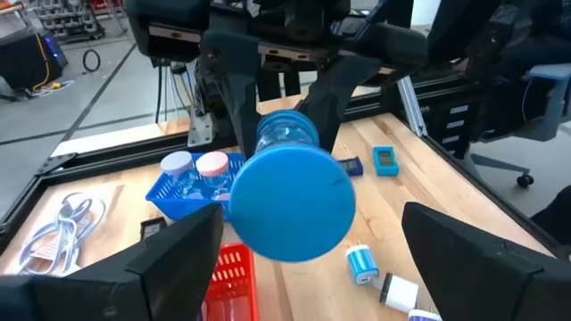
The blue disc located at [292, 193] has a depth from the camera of 98 millimeters.
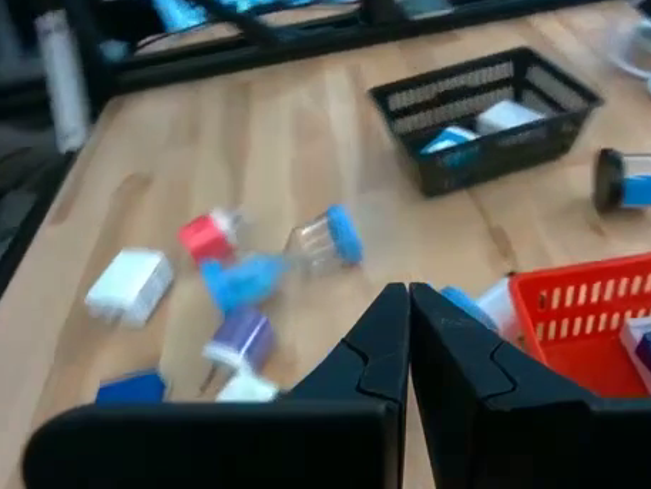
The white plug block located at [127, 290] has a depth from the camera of 308 millimeters.
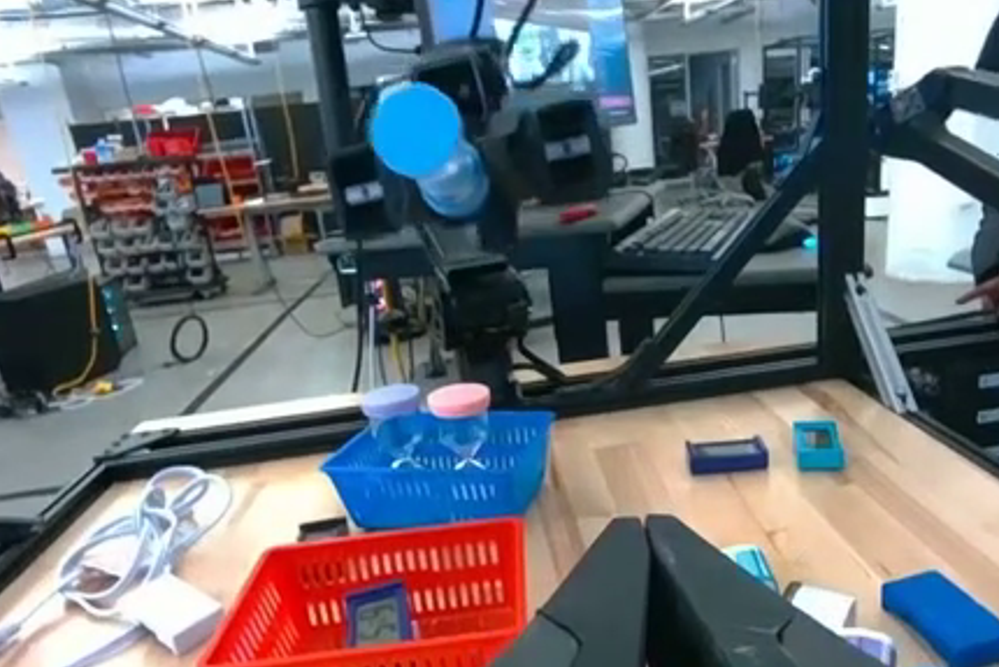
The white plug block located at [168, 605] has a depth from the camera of 467 millimeters.
